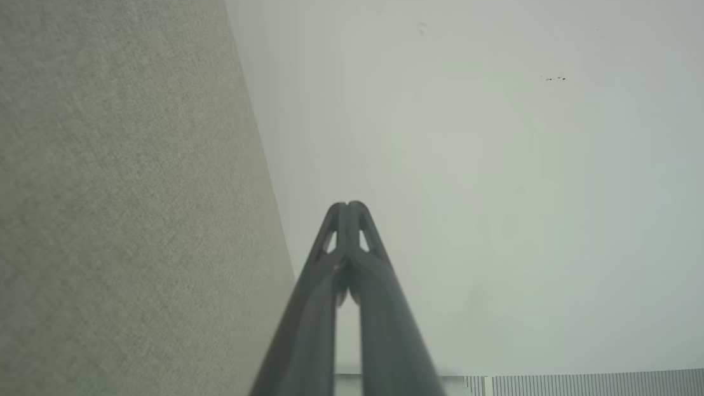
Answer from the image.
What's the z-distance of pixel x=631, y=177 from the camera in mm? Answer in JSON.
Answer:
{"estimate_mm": 637}
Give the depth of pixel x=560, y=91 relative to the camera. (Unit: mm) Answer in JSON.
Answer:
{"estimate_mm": 555}
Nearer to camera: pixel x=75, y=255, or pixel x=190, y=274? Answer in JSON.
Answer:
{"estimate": "pixel x=75, y=255"}
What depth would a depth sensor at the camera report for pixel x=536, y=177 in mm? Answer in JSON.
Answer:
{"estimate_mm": 665}
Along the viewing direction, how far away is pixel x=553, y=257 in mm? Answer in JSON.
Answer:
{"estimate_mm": 784}
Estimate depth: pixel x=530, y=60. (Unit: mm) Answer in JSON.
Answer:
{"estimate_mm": 531}
